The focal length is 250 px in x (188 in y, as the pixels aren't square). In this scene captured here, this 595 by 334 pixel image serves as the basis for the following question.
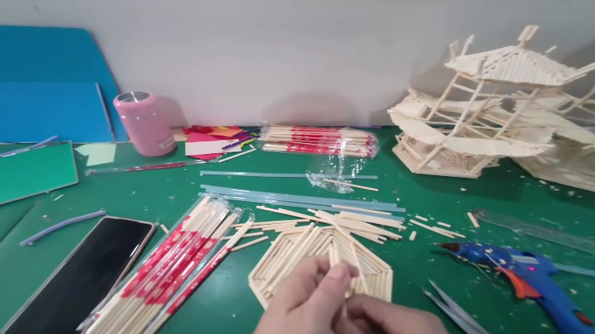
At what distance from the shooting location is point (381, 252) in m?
0.347

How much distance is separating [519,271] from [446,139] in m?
0.215

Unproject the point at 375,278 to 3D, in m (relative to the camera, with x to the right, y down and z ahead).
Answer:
(0.083, 0.163, 0.311)

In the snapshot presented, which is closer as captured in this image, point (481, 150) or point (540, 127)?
point (481, 150)

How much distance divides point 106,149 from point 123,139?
0.041m

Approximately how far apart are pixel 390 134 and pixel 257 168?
1.112ft

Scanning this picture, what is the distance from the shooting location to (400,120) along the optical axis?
0.438m

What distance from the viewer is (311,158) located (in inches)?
18.04

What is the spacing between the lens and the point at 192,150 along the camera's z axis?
440 millimetres

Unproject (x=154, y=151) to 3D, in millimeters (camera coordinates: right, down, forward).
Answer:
(-255, -36, 406)

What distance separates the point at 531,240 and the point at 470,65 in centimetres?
32.2

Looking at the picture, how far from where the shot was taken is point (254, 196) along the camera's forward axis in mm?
379

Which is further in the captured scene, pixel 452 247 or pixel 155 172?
pixel 155 172

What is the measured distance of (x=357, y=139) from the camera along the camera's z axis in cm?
50.4

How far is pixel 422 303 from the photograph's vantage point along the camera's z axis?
30.2 cm

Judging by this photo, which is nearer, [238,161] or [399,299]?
[399,299]

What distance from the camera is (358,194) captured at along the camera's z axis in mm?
421

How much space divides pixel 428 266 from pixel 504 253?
0.087 metres

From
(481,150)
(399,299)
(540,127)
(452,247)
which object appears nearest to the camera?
(399,299)

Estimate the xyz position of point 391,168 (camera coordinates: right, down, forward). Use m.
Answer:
(0.164, 0.002, 0.483)

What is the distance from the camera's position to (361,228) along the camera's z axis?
366mm

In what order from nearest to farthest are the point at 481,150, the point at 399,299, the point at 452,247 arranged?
the point at 399,299 → the point at 452,247 → the point at 481,150

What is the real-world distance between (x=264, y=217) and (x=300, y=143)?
209mm
